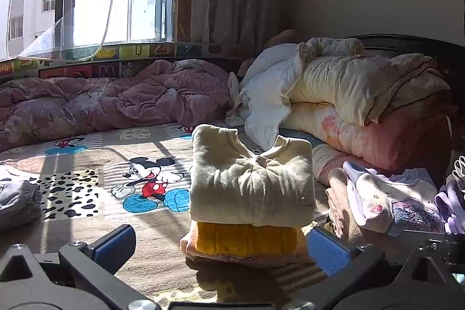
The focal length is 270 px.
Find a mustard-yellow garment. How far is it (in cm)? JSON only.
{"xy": [243, 240], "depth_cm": 43.8}
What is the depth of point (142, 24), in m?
1.467
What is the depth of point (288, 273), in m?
0.473
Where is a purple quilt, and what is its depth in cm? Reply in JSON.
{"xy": [23, 112], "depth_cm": 106.2}
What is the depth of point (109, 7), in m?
1.271
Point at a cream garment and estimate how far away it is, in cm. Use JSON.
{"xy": [235, 185], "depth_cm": 39.4}
